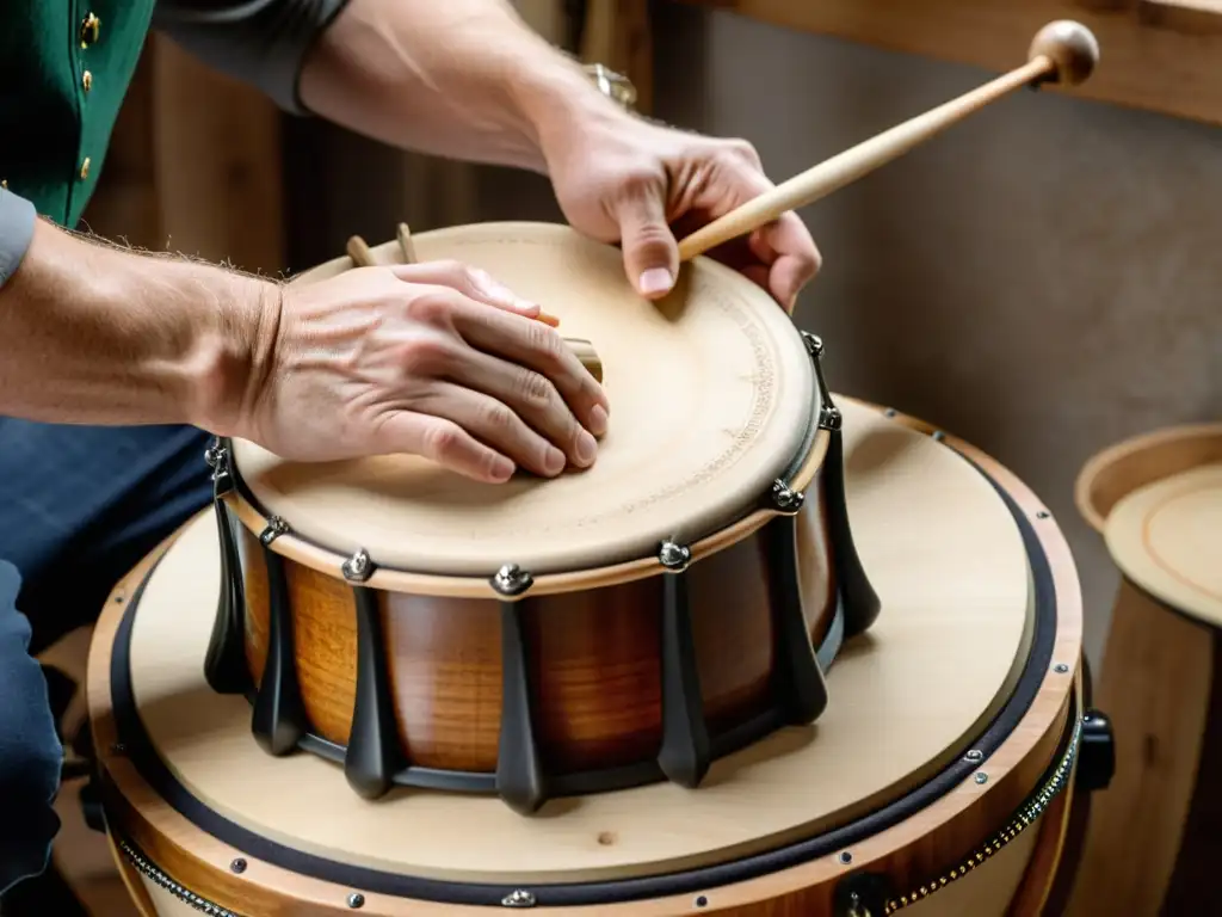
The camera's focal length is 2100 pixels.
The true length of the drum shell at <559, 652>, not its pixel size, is 29.8 centimetres.
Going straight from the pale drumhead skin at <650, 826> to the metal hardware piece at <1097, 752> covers 29.0 centimetres.
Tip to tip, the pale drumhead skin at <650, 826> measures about 45.9 centimetres.
